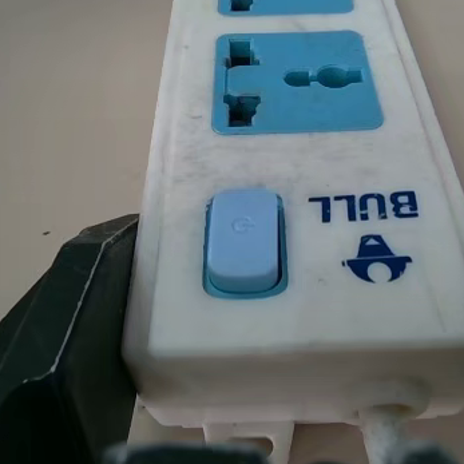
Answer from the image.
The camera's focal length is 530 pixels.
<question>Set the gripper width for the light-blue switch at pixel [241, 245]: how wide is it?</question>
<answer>The light-blue switch at pixel [241, 245] is roughly 0.012 m across.</answer>
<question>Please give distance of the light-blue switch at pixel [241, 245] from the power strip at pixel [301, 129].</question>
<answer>A straight line from the light-blue switch at pixel [241, 245] to the power strip at pixel [301, 129] would be 0.029 m long.</answer>
